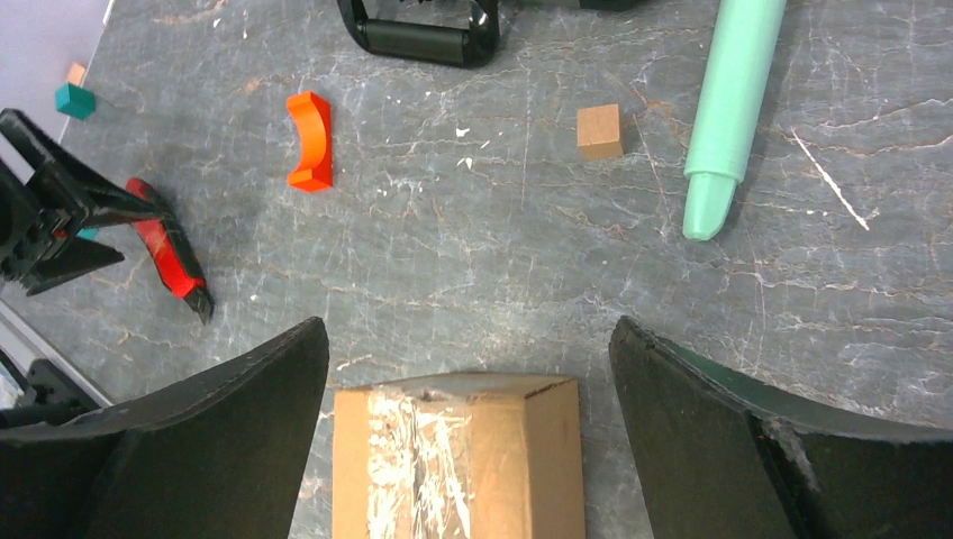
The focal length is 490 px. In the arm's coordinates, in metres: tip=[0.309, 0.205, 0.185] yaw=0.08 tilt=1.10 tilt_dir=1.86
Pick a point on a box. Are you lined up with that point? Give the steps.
Box: pixel (457, 451)
Going straight down, the gripper lands at: (573, 341)
Gap right in the picture ≈ -0.028 m
Gap up in the picture ≈ -0.048 m
Picture right, in the arm's axes = (cos(yaw), sin(yaw)) = (cos(0.08), sin(0.08)) = (0.997, 0.080)
Picture up, in the arm's axes = (-sin(yaw), cos(yaw)) = (-0.080, 0.997)
Move = gap right × picture right + gap up × picture up = -0.028 × (0.997, 0.080) + (-0.048) × (-0.080, 0.997) = (-0.024, -0.050) m
Goal = tip + move = (0.309, 0.205) + (-0.024, -0.050) = (0.285, 0.155) m
Length of the move = √((-0.024)² + (-0.050)²) = 0.055 m
Lined up (within 0.02 m)? 0.055 ≥ 0.02, so no
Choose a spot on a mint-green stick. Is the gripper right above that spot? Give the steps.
Mint-green stick: pixel (716, 131)
Going straight down, the gripper lands at: (573, 341)
Gap right in the picture ≈ 0.088 m
Gap up in the picture ≈ 0.112 m
Picture right, in the arm's axes = (cos(yaw), sin(yaw)) = (cos(0.08), sin(0.08)) = (0.997, 0.080)
Picture up, in the arm's axes = (-sin(yaw), cos(yaw)) = (-0.080, 0.997)
Move = gap right × picture right + gap up × picture up = 0.088 × (0.997, 0.080) + 0.112 × (-0.080, 0.997) = (0.079, 0.119) m
Goal = tip + move = (0.309, 0.205) + (0.079, 0.119) = (0.388, 0.324) m
Length of the move = √(0.079² + 0.119²) = 0.143 m
Lined up (within 0.02 m)? 0.143 ≥ 0.02, so no
